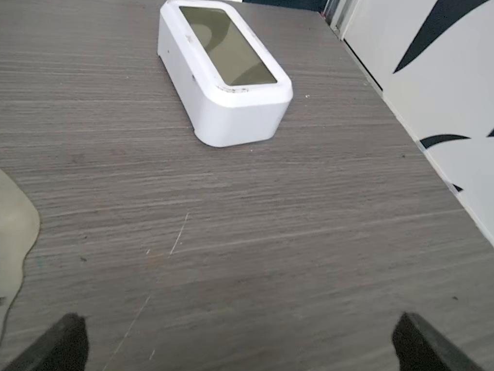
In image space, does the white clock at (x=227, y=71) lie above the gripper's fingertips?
yes
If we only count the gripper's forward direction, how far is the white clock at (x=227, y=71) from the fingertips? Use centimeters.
around 18.3 cm
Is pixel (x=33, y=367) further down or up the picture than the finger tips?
down
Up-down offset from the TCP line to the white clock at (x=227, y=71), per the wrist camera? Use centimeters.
up by 2.2 cm
